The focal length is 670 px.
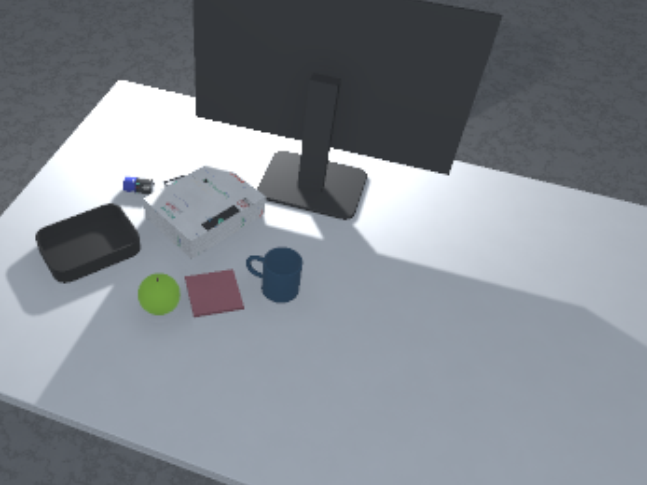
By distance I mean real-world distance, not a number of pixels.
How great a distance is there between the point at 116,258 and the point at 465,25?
0.75m

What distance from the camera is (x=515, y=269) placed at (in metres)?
1.40

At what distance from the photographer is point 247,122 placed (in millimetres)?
1429

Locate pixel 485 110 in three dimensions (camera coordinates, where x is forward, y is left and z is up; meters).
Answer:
(2.851, -0.642, 0.526)

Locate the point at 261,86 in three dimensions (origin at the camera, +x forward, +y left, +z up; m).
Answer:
(1.359, 0.125, 0.311)

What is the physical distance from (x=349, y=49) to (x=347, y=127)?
0.556 ft

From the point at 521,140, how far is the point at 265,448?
6.577 ft

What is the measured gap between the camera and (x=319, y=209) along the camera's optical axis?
1.45 metres

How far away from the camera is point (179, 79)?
280.2 cm

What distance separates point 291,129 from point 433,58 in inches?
12.77

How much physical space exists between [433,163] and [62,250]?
2.497ft

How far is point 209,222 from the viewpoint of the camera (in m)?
1.32

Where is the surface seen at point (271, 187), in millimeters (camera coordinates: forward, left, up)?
(1477, 116, 120)

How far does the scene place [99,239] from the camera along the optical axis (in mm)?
1324

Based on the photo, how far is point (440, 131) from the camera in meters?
1.34

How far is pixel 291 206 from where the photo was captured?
1.45m

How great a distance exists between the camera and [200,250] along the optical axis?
1.33 metres
